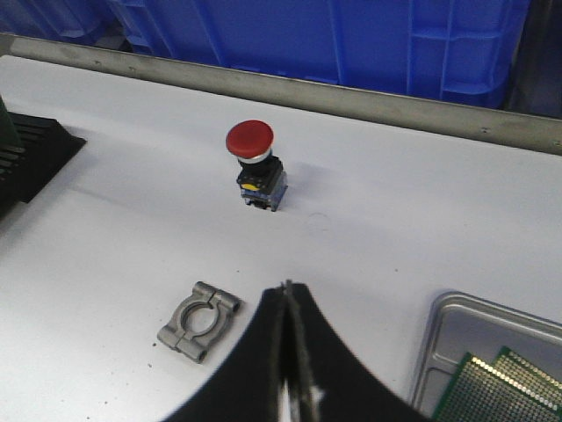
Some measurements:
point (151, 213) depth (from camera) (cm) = 40.7
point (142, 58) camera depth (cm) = 51.5
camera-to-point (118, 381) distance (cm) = 31.3
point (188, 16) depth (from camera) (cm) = 43.6
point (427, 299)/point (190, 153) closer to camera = point (427, 299)
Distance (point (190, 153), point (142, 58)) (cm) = 15.3
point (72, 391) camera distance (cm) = 31.3
